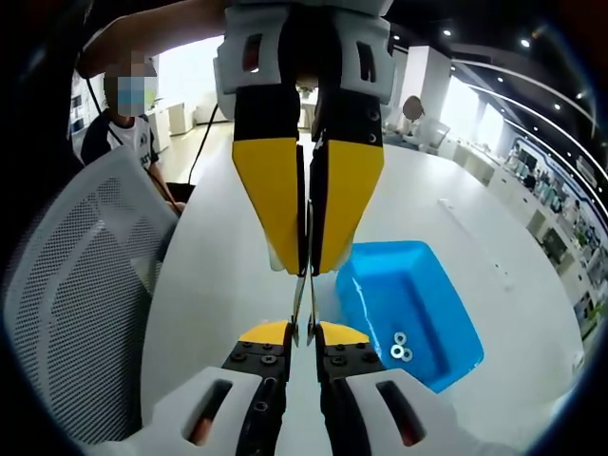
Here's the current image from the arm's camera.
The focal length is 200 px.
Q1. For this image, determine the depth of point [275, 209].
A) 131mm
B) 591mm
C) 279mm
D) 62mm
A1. D) 62mm

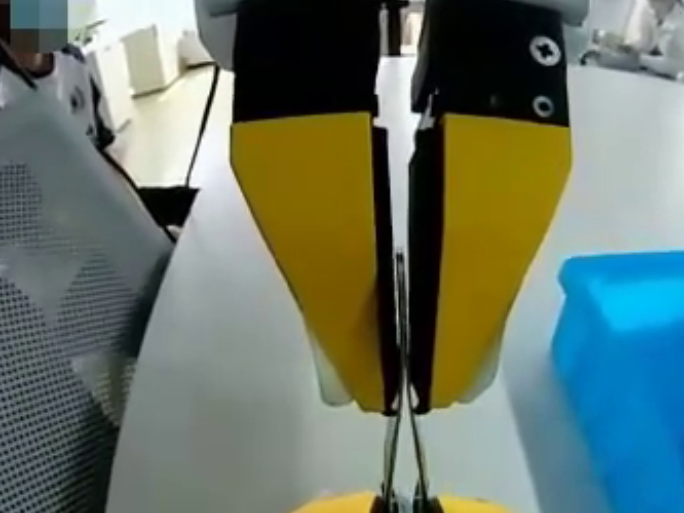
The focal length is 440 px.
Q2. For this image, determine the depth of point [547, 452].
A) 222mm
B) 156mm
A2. B) 156mm

